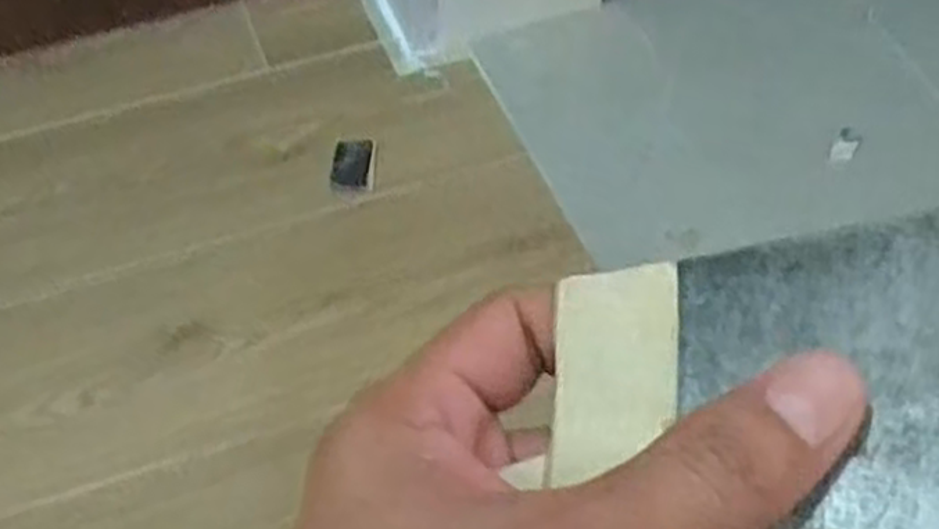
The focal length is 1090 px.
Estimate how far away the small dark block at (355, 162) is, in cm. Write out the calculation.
Endpoints: (352, 140), (352, 192)
Actual size ≈ 4.8 cm
Size in pixels = 192 - 140 = 52 px
Distance = focal length · actual size / size in pixels = 1090 · 4.8 / 52 = 100.6 cm
